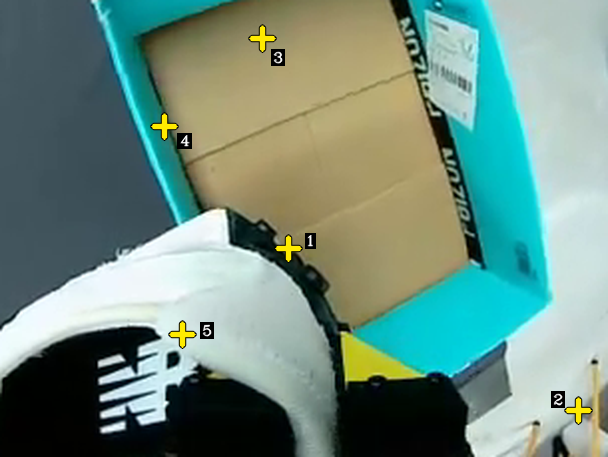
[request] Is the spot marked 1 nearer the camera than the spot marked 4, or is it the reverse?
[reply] The spot marked 4 is closer.
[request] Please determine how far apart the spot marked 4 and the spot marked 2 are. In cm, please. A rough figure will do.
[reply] I'd say 266 centimeters.
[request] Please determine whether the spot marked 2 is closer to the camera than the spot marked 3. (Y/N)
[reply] N
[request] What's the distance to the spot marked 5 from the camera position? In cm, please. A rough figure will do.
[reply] 8 centimeters, roughly.
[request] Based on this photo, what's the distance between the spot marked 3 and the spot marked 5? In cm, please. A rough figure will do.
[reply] Around 37 centimeters, point to point.
